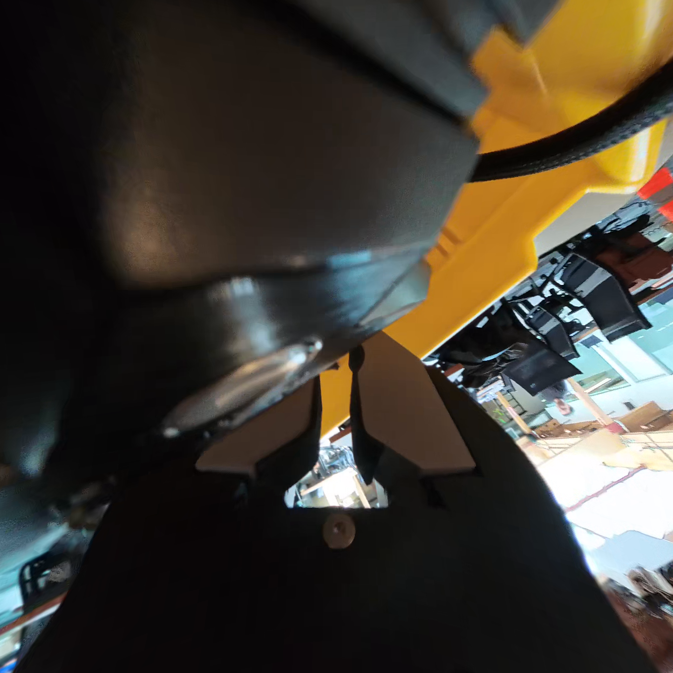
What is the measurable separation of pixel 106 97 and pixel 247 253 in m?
0.017

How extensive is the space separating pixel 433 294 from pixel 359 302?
9.8 cm

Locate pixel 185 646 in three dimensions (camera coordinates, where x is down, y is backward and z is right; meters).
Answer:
(0.042, -0.038, -0.020)

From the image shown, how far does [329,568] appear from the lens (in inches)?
1.78

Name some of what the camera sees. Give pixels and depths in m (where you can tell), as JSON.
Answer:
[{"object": "cable", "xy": [582, 134]}, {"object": "switch", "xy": [291, 164], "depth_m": 0.031}, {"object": "box", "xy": [473, 291], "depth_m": 0.128}]

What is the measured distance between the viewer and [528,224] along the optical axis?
4.33 inches

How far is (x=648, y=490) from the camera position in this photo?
14.617ft

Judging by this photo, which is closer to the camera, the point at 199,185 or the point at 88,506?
the point at 199,185

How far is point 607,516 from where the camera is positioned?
4413 mm

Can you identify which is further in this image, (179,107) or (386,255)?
(386,255)

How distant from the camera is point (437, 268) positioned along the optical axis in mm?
138

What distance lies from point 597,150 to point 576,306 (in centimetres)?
373.5

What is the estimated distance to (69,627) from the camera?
0.137 feet

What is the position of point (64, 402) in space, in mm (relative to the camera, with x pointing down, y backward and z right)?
(8, -36, -35)

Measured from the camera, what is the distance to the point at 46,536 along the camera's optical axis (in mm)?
65

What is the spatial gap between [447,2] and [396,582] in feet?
0.241

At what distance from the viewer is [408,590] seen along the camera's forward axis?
43mm
